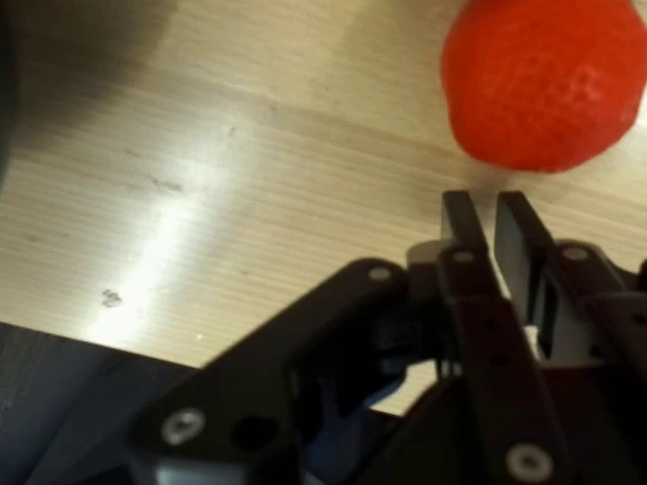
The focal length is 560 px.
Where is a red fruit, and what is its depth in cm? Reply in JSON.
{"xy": [549, 43], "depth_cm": 10.9}
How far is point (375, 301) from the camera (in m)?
0.109
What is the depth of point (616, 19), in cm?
11.0
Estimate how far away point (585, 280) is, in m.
0.113
